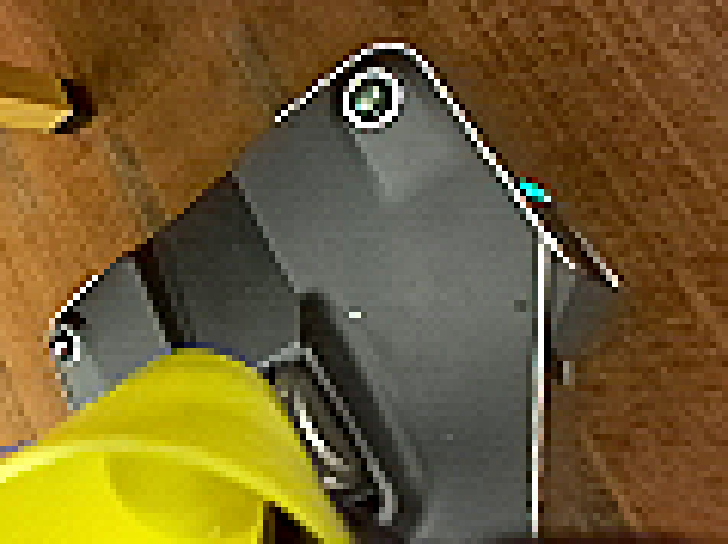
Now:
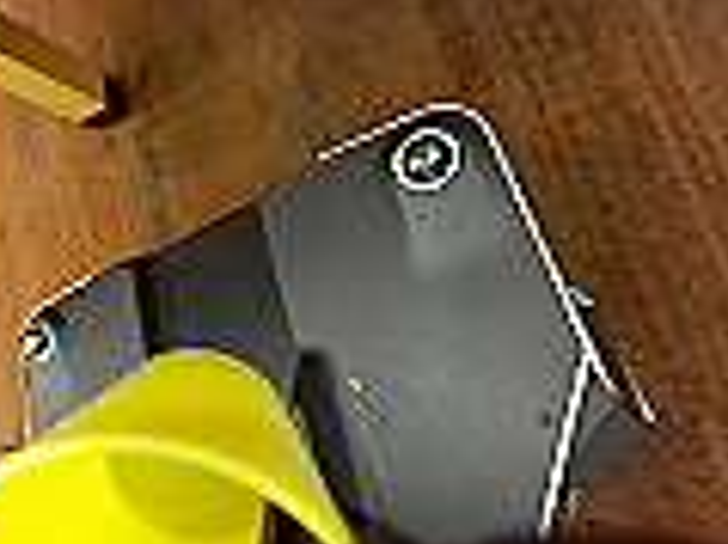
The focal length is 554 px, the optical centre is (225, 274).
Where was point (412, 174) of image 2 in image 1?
[362, 115]
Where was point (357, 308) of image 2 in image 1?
[340, 246]
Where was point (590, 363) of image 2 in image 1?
[547, 246]
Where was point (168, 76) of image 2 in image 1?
[123, 68]
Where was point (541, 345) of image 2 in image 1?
[504, 240]
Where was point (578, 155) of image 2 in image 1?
[516, 57]
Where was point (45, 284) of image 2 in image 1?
[57, 291]
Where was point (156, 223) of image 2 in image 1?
[146, 210]
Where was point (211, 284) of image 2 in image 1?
[207, 255]
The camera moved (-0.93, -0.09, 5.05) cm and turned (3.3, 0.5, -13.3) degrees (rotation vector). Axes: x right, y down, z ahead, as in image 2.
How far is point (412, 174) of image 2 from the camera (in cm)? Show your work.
Match in image 1: (362, 115)
Lens distortion: small
With the camera's turn undone = (362, 115) rotated by (-3.3, -0.5, 13.3) degrees = (384, 184)
Disparity in x = 384 - 412 = -28 px
Pixels from centre = 384 - 225 = 159 px
Depth = (focal length * move right - pixels from centre * move ahead) / disparity = (554 * (-0.93) - 159 * 5.05) / (-28) = (-515.22 - 802.95) / (-28) = -1318.17 / (-28) = 47.1 cm
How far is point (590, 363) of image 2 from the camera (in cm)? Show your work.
Match in image 1: (547, 246)
Lens distortion: small
With the camera's turn undone = (547, 246) rotated by (-3.3, -0.5, 13.3) degrees = (536, 352)
Disparity in x = 536 - 590 = -54 px
Pixels from centre = 536 - 225 = 311 px
Depth = (focal length * move right - pixels from centre * move ahead) / disparity = (554 * (-0.93) - 311 * 5.05) / (-54) = (-515.22 - 1570.55) / (-54) = -2085.77 / (-54) = 38.6 cm
